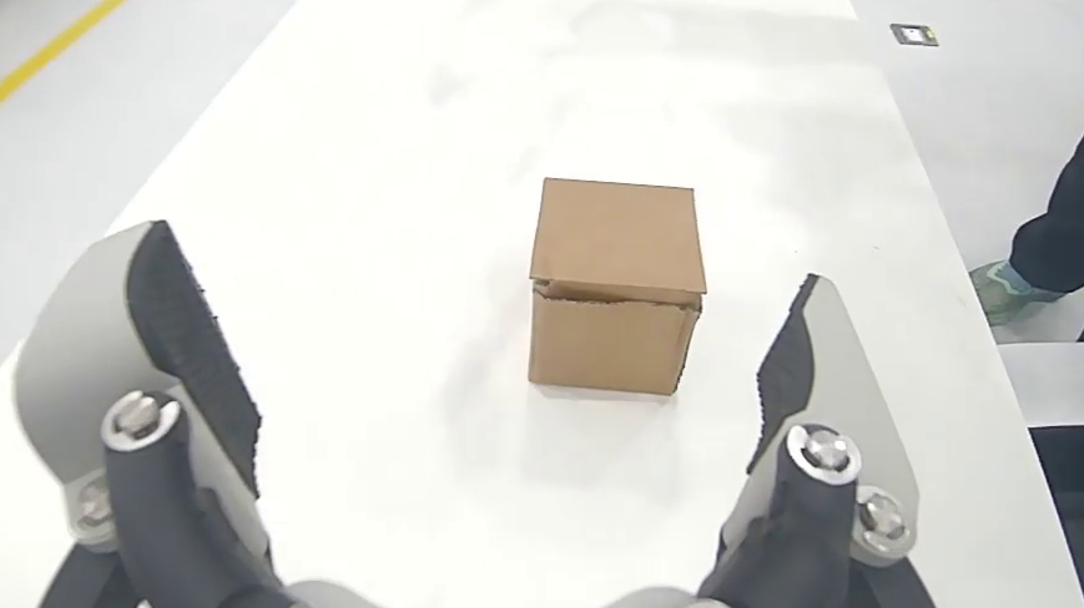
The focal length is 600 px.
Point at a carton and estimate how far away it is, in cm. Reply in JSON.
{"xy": [620, 275], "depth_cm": 27.3}
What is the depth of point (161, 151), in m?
1.592
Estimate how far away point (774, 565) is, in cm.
7.0
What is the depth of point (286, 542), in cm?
28.9
